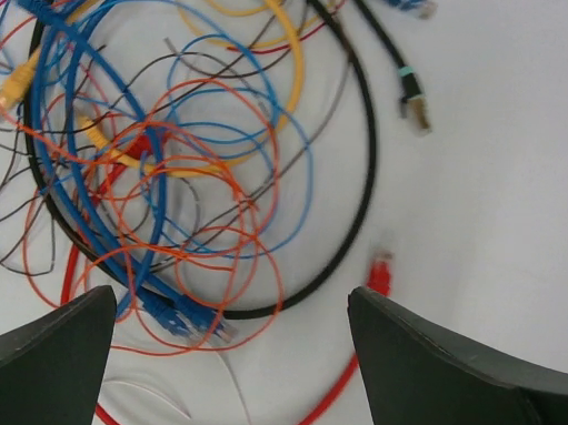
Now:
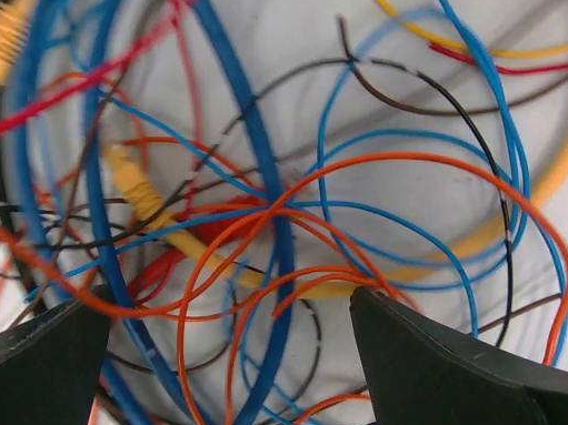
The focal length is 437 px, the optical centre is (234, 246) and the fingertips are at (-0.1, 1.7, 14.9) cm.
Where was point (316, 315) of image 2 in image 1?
[191, 186]
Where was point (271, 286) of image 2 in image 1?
[157, 167]
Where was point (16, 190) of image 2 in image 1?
[38, 153]
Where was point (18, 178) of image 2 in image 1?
[38, 144]
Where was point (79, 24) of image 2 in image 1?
[62, 75]
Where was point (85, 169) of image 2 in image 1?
[70, 130]
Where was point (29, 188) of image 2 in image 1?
[45, 149]
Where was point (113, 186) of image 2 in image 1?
[86, 140]
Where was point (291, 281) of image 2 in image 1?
[165, 163]
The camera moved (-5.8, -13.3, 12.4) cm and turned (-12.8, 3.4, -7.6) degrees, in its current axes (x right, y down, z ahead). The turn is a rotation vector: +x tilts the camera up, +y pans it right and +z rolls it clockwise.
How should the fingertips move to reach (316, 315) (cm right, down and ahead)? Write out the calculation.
Same point in image 1: (191, 186)
Lens distortion: small
Corrected for the turn = (191, 186) rotated by (12.8, -3.4, 7.6) degrees = (177, 74)
Parallax in y = 74 - 315 = -241 px
Pixels from centre = 74 - 246 = -172 px
Depth = (focal length × move down - pixels from centre × move ahead) / parallax = (437 × (-13.3) - (-172) × 12.4) / (-241) = (-5812.1 - (-2132.8)) / (-241) = -3679.3 / (-241) = 15.3 cm
Right of the camera = (x - centre x) × depth / focal length = (316 - 234) × 15.3 / 437 = 2.9 cm
Down from the camera = (y - centre y) × depth / focal length = (315 - 246) × 15.3 / 437 = 2.4 cm
Offset = (right, down, depth) - fingertips = (2.9, 2.4, 15.3) - (-0.1, 1.7, 14.9) = (3.0, 0.7, 0.4) cm
Between the fingers? maybe
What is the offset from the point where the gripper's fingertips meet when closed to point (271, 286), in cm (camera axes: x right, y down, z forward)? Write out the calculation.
Same point in image 1: (157, 167)
Lens distortion: small
Corrected for the turn = (157, 167) rotated by (12.8, -3.4, 7.6) degrees = (142, 46)
Parallax in y = 46 - 286 = -240 px
Pixels from centre = 46 - 246 = -200 px
Depth = (focal length × move down - pixels from centre × move ahead) / parallax = (437 × (-13.3) - (-200) × 12.4) / (-240) = (-5812.1 - (-2480)) / (-240) = -3332.1 / (-240) = 13.9 cm
Right of the camera = (x - centre x) × depth / focal length = (271 - 234) × 13.9 / 437 = 1.2 cm
Down from the camera = (y - centre y) × depth / focal length = (286 - 246) × 13.9 / 437 = 1.3 cm
Offset = (right, down, depth) - fingertips = (1.2, 1.3, 13.9) - (-0.1, 1.7, 14.9) = (1.3, -0.4, -1.0) cm
Between the fingers? maybe
